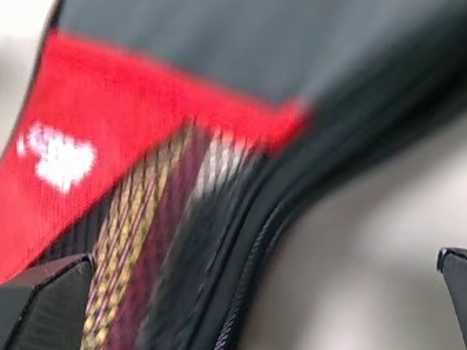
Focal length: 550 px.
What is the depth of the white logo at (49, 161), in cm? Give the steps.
True size ~ 1.5 cm
Edges: (39, 177), (65, 137)
Size in pixels = sqrt((65 - 39)**2 + (177 - 137)**2) = 48 px
Depth = focal length * true size / size in pixels = 550 * 1.5 / 48 = 17.2 cm
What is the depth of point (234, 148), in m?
0.141
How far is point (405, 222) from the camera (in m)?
0.139
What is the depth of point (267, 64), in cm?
15.3
